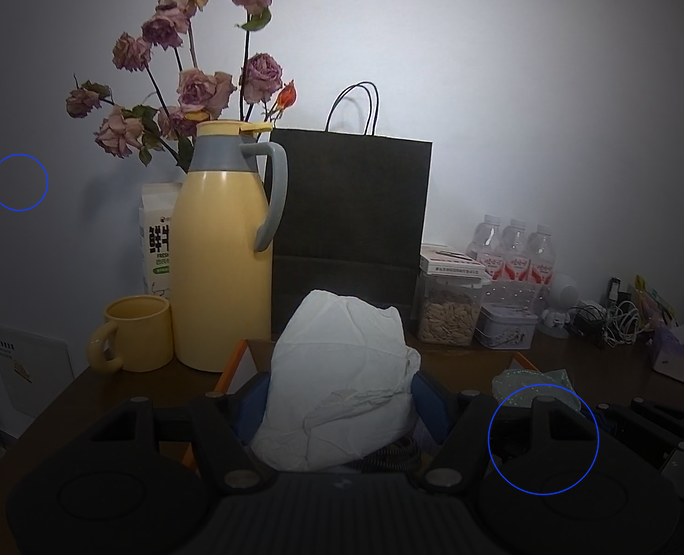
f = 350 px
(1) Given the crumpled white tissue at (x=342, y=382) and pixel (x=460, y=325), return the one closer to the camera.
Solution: Comparing the crumpled white tissue at (x=342, y=382) with pixel (x=460, y=325), the nearer to the camera is the crumpled white tissue at (x=342, y=382).
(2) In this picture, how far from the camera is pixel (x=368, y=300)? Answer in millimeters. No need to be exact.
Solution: The z-distance from the camera to pixel (x=368, y=300) is 550 mm.
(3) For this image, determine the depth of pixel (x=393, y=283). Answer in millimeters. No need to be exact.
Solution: Looking through the camera, pixel (x=393, y=283) is about 542 mm away.
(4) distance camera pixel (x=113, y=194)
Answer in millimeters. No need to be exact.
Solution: Relative to the camera, pixel (x=113, y=194) sits at a depth of 597 mm.
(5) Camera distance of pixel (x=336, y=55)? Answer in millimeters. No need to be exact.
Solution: Pixel (x=336, y=55) is at a depth of 550 mm.
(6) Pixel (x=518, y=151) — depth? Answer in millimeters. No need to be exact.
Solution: Pixel (x=518, y=151) is at a depth of 604 mm.
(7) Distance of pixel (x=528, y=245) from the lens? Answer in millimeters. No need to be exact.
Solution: Pixel (x=528, y=245) is at a depth of 637 mm.
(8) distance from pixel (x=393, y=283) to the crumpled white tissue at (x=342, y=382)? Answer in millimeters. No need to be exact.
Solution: Measured point to point, pixel (x=393, y=283) and the crumpled white tissue at (x=342, y=382) are 413 mm apart.
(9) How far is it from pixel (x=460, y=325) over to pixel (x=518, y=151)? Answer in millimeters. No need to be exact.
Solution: Straight-line distance, pixel (x=460, y=325) to pixel (x=518, y=151): 380 mm.
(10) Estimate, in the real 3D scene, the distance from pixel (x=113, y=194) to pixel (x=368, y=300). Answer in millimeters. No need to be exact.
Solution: The real-world distance between pixel (x=113, y=194) and pixel (x=368, y=300) is approximately 568 mm.
